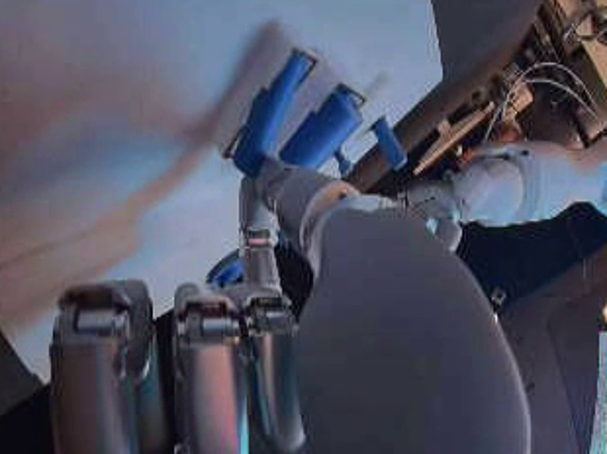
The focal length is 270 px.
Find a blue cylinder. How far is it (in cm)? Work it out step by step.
Location: (326, 130)
Opposite edges: (308, 118), (340, 144)
Size in pixels = √((340 − 308)² + (144 − 118)²) = 41 px
Actual size ≈ 2.1 cm
Distance from the camera = focal length × actual size ÷ size in pixels = 270 × 2.1 ÷ 41 = 13.8 cm
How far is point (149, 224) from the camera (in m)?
0.144
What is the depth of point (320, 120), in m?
0.134
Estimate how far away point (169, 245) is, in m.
0.184
